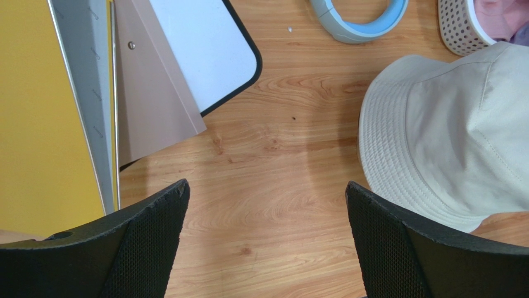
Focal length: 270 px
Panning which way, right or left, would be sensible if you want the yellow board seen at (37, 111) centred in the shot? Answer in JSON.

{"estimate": "left"}

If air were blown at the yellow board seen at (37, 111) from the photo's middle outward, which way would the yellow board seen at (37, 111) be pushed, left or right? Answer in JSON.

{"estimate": "left"}

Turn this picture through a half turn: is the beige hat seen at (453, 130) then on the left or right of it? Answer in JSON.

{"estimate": "left"}

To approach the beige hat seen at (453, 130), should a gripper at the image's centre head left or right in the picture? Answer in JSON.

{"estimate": "right"}

